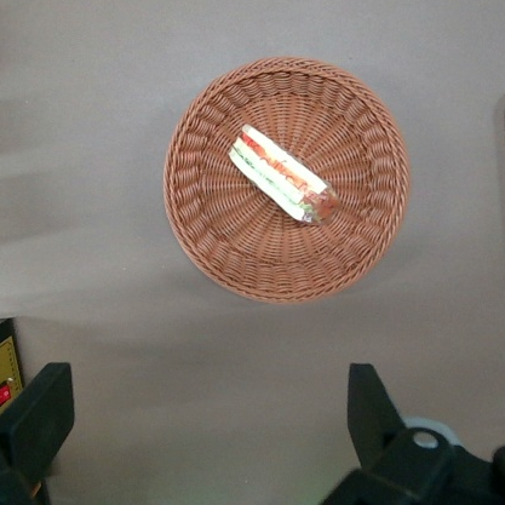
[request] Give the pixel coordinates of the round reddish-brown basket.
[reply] (211, 239)
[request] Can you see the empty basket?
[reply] Nope.
